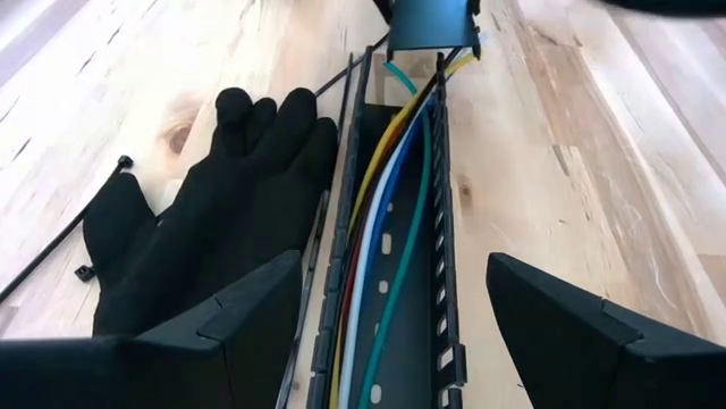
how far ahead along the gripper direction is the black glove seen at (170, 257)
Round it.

about 5 centimeters

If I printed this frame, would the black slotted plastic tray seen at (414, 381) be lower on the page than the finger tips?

yes

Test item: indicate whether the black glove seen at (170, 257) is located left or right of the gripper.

left

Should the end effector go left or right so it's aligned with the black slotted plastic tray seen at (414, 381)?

right

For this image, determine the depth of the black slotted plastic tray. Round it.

about 16 centimeters

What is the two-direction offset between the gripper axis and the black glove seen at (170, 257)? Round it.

left 10 centimeters; down 2 centimeters

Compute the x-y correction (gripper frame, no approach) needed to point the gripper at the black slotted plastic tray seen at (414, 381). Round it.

right 1 centimeter / down 7 centimeters

